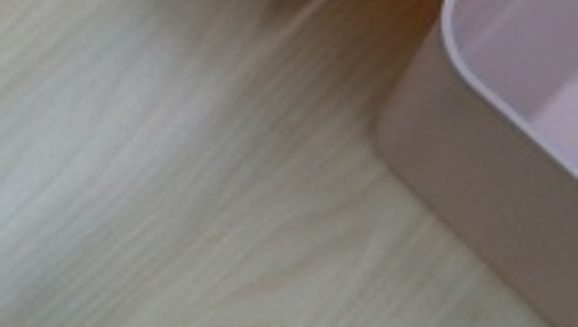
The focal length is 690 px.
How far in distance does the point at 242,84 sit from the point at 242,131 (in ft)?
0.08

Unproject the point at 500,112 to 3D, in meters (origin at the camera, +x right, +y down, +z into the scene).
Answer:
(0.058, -0.014, 0.203)

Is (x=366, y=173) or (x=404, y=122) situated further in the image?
(x=366, y=173)

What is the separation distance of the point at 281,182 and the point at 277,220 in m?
0.02

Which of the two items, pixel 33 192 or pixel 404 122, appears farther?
pixel 33 192

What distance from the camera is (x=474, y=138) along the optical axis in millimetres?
229

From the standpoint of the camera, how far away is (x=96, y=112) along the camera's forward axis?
32.0 cm

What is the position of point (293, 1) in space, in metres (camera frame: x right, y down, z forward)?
(0.001, -0.080, 0.340)

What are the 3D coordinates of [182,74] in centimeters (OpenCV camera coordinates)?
(-5.2, -4.3, 32.7)

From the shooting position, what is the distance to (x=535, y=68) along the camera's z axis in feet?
1.12

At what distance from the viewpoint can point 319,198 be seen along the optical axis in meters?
0.32

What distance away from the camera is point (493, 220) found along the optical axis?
0.27 meters

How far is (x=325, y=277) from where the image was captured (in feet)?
1.03

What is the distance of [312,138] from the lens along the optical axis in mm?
326

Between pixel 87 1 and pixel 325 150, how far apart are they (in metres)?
0.14

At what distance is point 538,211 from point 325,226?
0.344 ft

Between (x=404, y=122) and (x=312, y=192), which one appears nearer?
(x=404, y=122)

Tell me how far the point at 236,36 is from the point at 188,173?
7.1 cm

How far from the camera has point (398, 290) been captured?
1.032 feet

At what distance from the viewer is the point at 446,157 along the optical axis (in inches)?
10.28

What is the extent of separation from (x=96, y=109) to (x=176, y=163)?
4.7 centimetres
